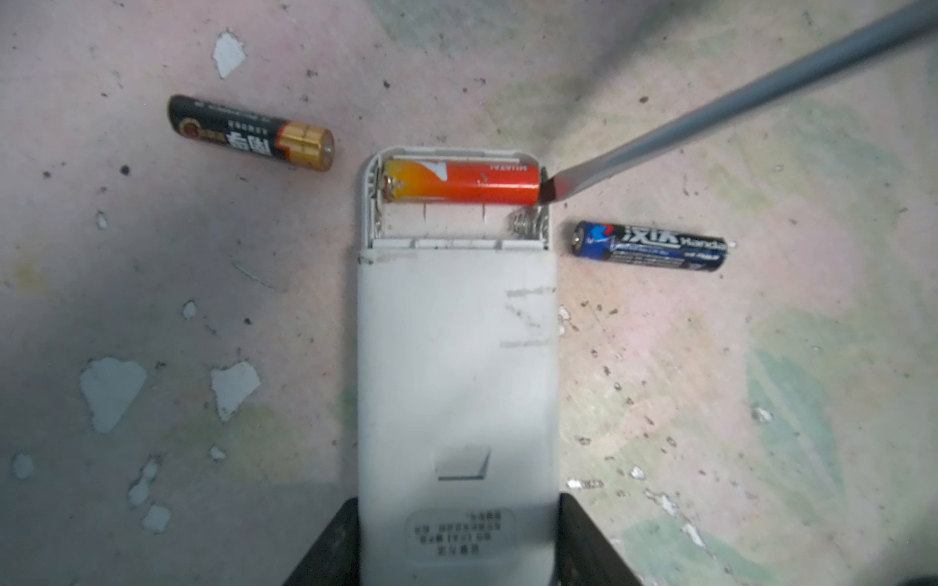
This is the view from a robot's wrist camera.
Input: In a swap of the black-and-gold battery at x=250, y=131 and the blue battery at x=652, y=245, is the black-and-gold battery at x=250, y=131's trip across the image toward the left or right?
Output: Right.
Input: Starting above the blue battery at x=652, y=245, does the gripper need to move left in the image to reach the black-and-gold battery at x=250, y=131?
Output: Yes.
